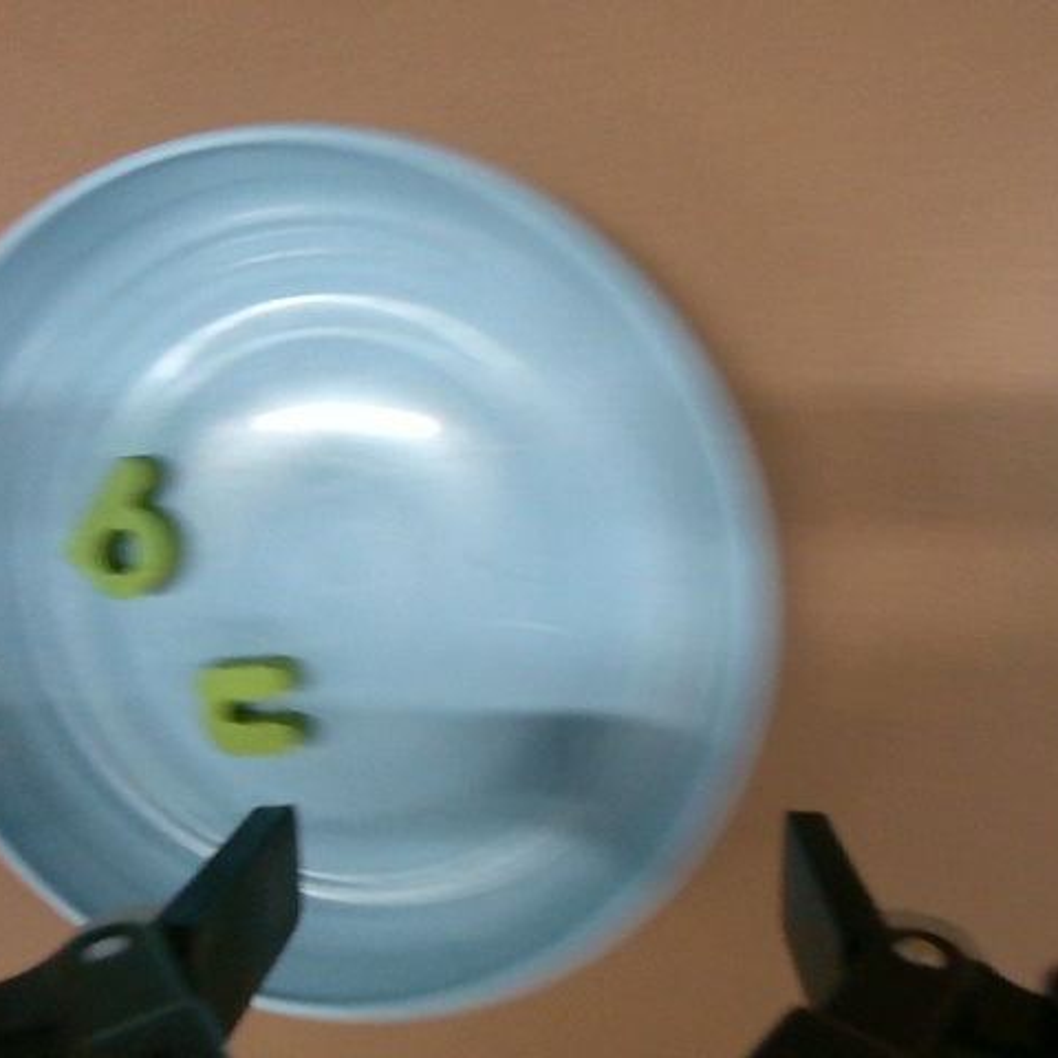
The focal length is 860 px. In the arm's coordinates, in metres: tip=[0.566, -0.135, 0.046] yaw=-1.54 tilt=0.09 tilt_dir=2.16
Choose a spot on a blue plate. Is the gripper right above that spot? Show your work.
Blue plate: at (457, 486)
Going straight down, the gripper lands at: (564, 772)
Gap right in the picture ≈ -0.024 m
Gap up in the picture ≈ 0.069 m
Picture right, in the arm's axes = (cos(yaw), sin(yaw)) = (cos(-1.54), sin(-1.54)) = (0.031, -1.000)
Picture up, in the arm's axes = (-sin(yaw), cos(yaw)) = (1.000, 0.031)
Move = gap right × picture right + gap up × picture up = -0.024 × (0.031, -1.000) + 0.069 × (1.000, 0.031) = (0.068, 0.026) m
New position = tip + move = (0.566, -0.135) + (0.068, 0.026) = (0.634, -0.109) m
Length of the move = √(0.068² + 0.026²) = 0.073 m
Lined up (within 0.02 m)? 0.073 ≥ 0.02, so no
